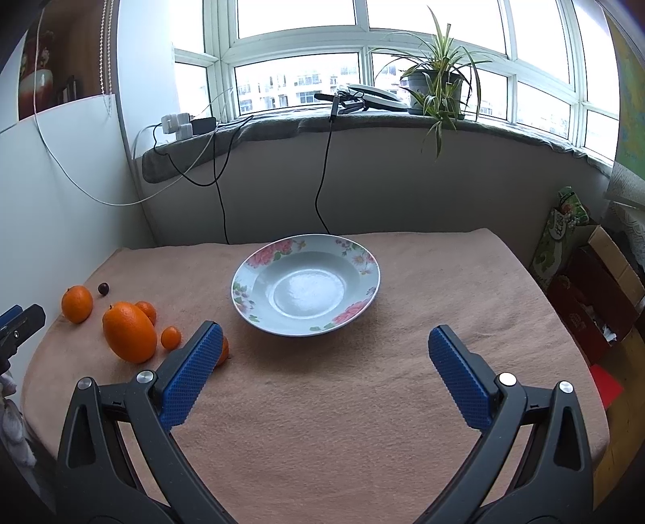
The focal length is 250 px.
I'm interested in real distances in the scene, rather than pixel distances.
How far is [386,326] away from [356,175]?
34.1cm

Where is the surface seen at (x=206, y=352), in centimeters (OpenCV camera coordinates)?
(-4.9, 4.1, 8.9)

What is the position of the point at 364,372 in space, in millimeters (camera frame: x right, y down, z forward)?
(38, 111, 213)

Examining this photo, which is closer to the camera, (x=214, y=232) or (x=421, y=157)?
(x=421, y=157)

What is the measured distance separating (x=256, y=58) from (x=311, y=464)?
55.14 inches

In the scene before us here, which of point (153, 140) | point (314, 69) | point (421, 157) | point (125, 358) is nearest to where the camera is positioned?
point (125, 358)

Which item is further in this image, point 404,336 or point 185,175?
point 185,175

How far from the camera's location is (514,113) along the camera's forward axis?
97.5 cm

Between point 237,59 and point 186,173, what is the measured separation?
879 mm

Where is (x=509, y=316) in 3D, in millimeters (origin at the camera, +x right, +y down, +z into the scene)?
(228, 76, 237)

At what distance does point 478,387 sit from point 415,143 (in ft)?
1.65

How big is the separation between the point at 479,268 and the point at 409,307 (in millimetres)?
143

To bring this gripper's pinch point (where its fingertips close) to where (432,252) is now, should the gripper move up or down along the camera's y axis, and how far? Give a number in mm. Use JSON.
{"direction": "up", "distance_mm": 40}

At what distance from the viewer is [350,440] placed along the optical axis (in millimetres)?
158

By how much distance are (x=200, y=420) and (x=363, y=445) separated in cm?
14.6

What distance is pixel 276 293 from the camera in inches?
12.20

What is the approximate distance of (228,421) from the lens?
0.17 m

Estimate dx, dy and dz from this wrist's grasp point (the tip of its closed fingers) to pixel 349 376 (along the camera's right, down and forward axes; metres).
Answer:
(0.022, 0.077, 0.082)

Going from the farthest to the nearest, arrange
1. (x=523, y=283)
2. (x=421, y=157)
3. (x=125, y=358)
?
(x=421, y=157)
(x=523, y=283)
(x=125, y=358)

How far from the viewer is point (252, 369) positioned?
0.733 feet

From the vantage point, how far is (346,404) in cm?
18.6

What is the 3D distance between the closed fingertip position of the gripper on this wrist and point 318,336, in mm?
135

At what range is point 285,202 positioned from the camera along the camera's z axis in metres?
0.53

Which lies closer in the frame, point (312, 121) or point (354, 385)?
point (354, 385)

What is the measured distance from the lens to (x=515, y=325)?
224 millimetres

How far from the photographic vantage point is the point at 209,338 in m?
0.09

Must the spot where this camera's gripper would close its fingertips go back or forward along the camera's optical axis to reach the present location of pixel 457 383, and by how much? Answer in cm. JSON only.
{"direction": "back", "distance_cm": 5.6}
